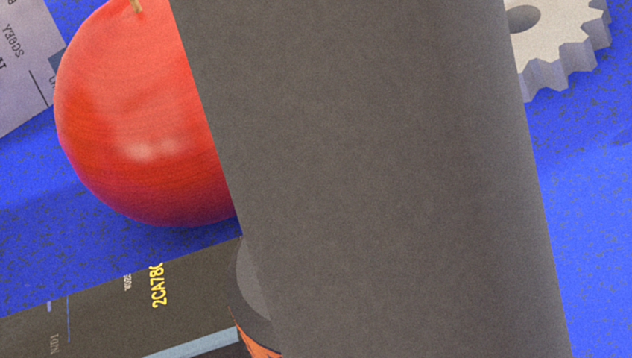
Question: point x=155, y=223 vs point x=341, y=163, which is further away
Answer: Point x=155, y=223

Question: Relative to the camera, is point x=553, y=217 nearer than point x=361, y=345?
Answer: No

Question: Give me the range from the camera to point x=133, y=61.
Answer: Around 25.3 inches

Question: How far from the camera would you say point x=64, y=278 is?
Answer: Around 27.3 inches

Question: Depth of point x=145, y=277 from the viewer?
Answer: Around 24.5 inches

